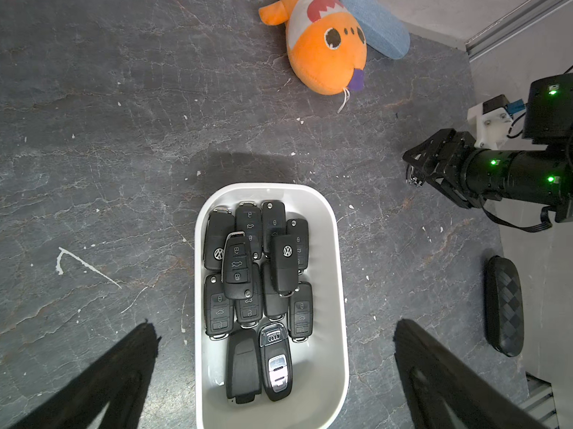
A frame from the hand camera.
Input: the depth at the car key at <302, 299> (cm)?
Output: 31.8 cm
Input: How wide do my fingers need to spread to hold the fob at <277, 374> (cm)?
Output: 3.7 cm
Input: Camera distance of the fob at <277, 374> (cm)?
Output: 29.4 cm
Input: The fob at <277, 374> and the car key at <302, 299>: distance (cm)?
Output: 8.5 cm
